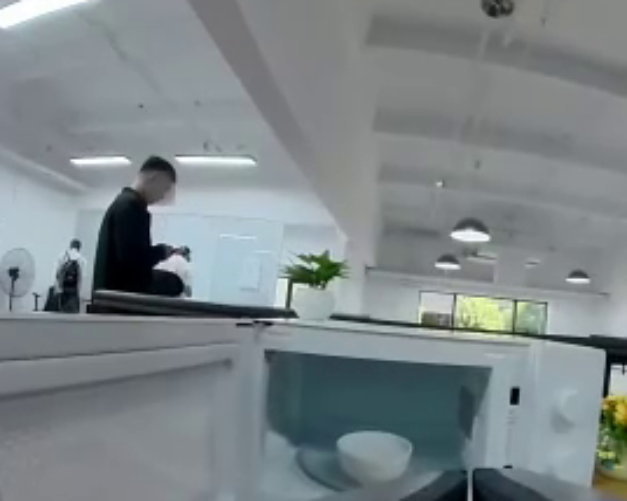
Q: For this photo, is pixel [583, 10] or pixel [272, 221] closer to the camera?
A: Pixel [583, 10].
Q: Guess how far pixel [218, 483] is from the lens.
A: 1.1ft.
Q: Would you say pixel [408, 167] or pixel [398, 113] is farther from the camera?
A: Pixel [408, 167].
